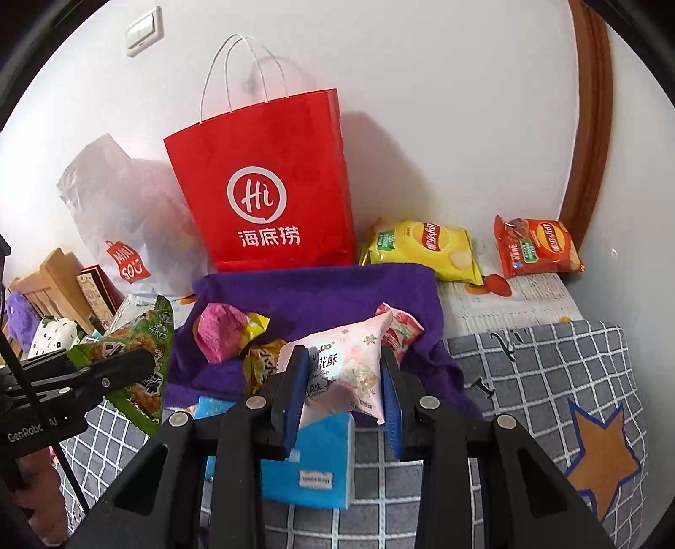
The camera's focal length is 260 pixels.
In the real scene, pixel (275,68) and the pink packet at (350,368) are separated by 15.9 inches, point to point.
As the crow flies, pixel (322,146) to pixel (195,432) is 11.1 inches.
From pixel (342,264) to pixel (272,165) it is 6.7 inches.
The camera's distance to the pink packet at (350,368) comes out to 4.0 inches.
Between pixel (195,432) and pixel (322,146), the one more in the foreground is pixel (195,432).
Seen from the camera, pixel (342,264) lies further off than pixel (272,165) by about 3.8 inches.
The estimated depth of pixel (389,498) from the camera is 7.1 inches.
